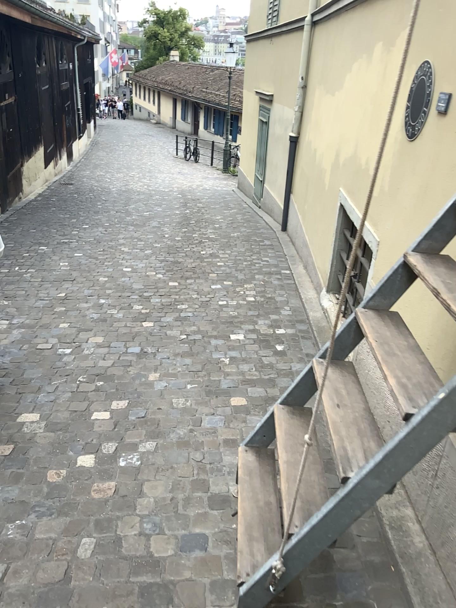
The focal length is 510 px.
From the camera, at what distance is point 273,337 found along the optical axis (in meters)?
3.65

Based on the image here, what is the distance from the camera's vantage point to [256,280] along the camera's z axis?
4.90m

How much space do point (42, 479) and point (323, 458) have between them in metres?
1.25

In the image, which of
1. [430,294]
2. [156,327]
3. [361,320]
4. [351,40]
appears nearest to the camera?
[361,320]

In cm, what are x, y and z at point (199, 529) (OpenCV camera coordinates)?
(-10, 85, 186)

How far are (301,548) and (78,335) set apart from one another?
104 inches

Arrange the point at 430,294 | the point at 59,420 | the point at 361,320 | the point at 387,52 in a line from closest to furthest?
the point at 361,320, the point at 430,294, the point at 59,420, the point at 387,52

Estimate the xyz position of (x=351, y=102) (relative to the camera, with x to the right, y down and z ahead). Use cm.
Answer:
(94, -148, 382)

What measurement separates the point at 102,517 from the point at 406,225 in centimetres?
178

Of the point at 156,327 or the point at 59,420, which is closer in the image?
the point at 59,420

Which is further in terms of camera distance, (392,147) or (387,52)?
(387,52)

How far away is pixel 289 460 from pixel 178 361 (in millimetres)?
1668

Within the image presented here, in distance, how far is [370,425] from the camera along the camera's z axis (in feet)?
4.66

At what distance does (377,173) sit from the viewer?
2.71m

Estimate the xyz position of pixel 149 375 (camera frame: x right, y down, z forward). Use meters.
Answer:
(-0.47, 0.47, 3.04)

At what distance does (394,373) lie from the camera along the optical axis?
1310mm

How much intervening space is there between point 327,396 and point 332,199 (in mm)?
3243

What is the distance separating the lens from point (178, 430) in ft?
8.14

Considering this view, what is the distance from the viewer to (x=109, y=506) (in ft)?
6.44

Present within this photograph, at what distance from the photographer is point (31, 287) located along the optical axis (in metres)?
4.64

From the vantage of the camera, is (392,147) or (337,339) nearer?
(337,339)

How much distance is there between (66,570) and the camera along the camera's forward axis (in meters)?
1.67

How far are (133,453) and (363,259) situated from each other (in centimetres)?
215
